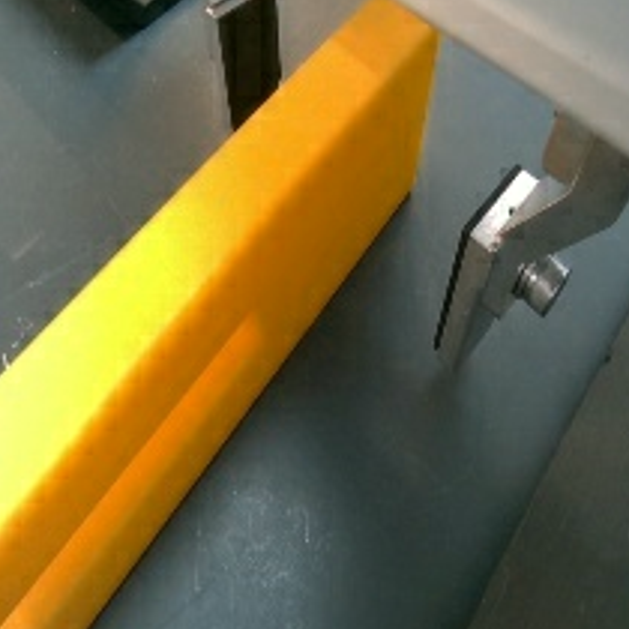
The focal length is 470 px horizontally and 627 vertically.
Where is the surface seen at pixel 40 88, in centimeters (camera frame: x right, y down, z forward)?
(-11.4, -7.1, 19.5)

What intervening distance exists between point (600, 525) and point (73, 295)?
0.16m

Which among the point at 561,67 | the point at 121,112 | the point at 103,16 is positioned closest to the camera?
the point at 561,67

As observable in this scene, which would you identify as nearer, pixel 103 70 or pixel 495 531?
pixel 495 531

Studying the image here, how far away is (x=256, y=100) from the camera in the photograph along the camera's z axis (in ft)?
0.54

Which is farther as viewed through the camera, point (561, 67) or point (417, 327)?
point (417, 327)

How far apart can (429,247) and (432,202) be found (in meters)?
0.01

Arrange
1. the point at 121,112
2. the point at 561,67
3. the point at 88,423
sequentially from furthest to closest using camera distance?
the point at 121,112
the point at 88,423
the point at 561,67

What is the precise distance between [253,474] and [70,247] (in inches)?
3.57

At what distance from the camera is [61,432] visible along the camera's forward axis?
8.2cm

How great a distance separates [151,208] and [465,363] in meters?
0.12

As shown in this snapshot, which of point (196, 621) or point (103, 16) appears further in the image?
point (103, 16)

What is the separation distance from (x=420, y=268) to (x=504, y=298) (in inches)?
1.76

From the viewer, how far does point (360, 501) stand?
0.13 meters

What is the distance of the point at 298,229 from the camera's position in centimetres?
11.2

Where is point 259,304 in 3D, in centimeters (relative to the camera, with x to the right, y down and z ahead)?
(-1.3, -0.2, 11.3)

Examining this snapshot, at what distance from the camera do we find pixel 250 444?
135mm

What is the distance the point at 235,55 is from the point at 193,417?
9.1cm

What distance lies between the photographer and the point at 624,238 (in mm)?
158

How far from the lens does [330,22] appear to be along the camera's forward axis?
0.676 ft

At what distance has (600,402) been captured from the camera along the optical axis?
123mm

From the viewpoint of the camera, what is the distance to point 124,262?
9.5cm

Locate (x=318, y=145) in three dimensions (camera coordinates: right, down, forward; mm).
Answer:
(1, -29, 107)
